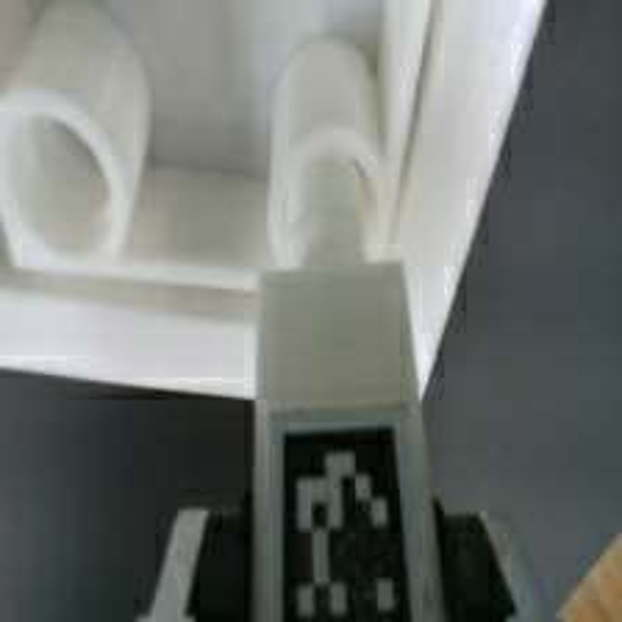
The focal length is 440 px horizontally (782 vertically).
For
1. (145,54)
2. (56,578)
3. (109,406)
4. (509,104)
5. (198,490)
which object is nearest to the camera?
(509,104)

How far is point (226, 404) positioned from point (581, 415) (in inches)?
6.43

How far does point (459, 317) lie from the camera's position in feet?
0.575

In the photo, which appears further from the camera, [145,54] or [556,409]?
[556,409]

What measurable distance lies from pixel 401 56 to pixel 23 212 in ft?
0.326

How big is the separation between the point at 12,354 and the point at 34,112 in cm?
5.4

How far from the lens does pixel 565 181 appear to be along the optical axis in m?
0.149

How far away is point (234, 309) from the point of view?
132mm

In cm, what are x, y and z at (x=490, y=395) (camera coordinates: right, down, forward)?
(7.8, 2.2, 19.6)

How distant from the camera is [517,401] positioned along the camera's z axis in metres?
0.198

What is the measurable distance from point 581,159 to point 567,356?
6.0cm

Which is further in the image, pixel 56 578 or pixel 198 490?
pixel 56 578

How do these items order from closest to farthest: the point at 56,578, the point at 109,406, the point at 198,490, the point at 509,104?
the point at 509,104 → the point at 109,406 → the point at 198,490 → the point at 56,578

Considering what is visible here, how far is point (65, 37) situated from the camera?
0.360ft

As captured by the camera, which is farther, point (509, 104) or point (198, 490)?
point (198, 490)

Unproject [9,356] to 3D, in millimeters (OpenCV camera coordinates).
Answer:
(-94, 9, 135)

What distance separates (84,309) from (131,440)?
0.087m

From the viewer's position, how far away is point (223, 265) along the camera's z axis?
0.425 feet

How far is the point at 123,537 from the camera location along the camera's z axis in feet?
0.796

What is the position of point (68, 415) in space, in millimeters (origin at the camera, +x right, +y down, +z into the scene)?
(-110, 27, 197)

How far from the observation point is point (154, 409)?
19.6 centimetres

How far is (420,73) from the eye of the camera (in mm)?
103

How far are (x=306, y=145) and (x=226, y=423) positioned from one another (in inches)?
4.53
